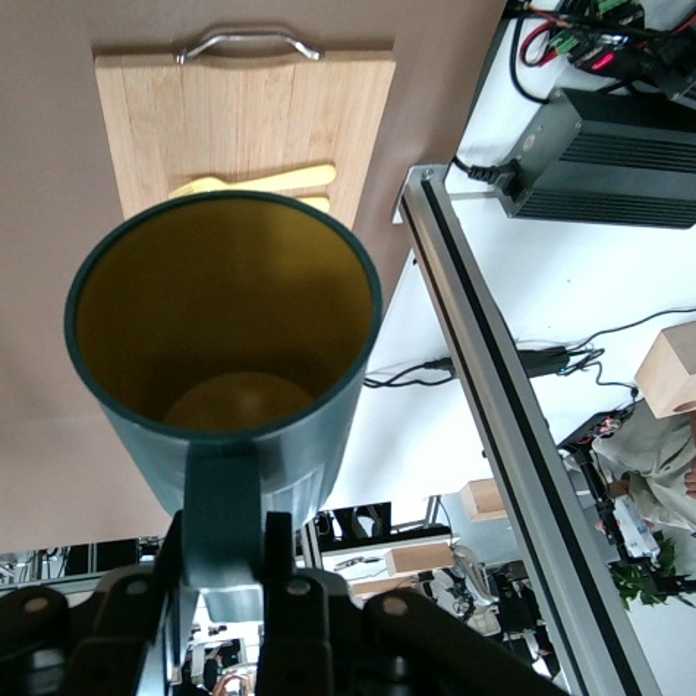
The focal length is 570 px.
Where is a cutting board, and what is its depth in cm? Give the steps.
Pixel: (214, 116)
Edges: (109, 138), (374, 138)
Size in pixels = 374 - 109 = 265 px
Physical size: about 23.5 cm
Depth = focal length * physical size / size in pixels = 570 * 23.5 / 265 = 50.5 cm
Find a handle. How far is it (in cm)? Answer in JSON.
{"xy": [309, 52], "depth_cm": 44.5}
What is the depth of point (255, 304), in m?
0.205
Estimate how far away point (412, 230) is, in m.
0.577
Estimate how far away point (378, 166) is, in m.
0.564
